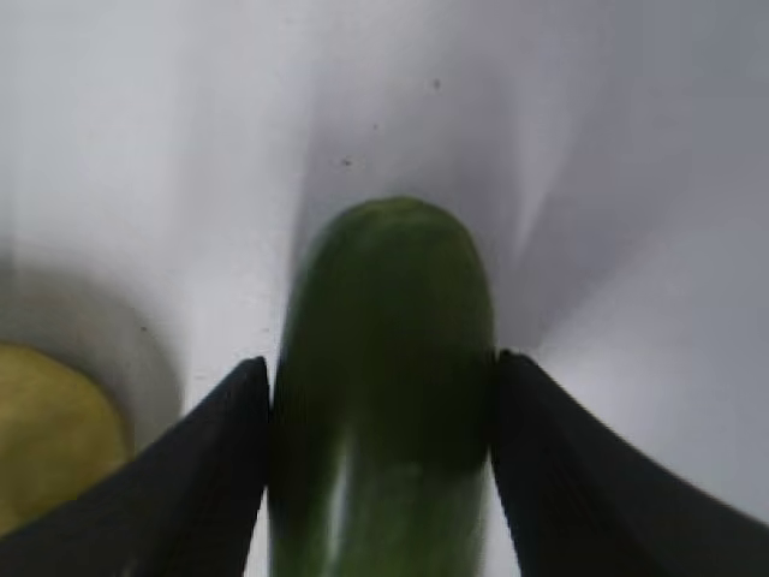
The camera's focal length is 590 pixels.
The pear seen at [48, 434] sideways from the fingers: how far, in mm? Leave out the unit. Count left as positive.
66
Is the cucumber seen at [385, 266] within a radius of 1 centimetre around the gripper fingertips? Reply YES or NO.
NO
